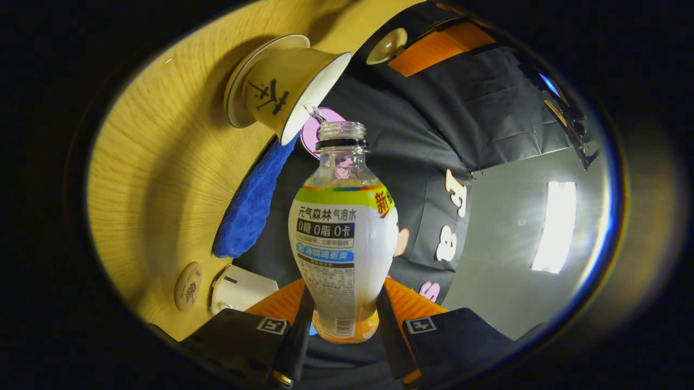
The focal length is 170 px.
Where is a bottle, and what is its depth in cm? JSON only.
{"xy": [343, 213], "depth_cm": 7.4}
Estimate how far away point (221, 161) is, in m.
0.176
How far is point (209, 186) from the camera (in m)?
0.177
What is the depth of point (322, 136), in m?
0.090
